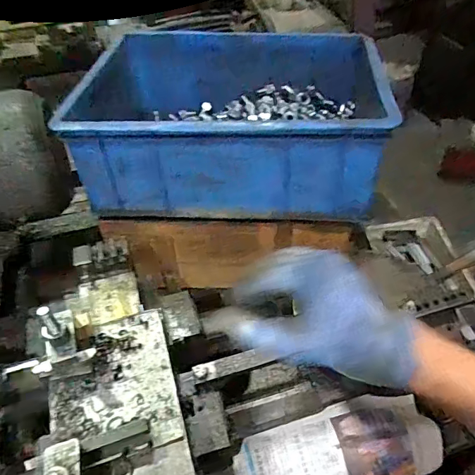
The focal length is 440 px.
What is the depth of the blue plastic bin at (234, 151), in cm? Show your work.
Edges: (49, 120), (399, 125)
Actual size ≈ 50.8 cm
Size in pixels = √((399 - 49)² + (125 - 120)²) = 350 px
Depth = focal length × actual size / size in pixels = 440 × 50.8 / 350 = 63.9 cm
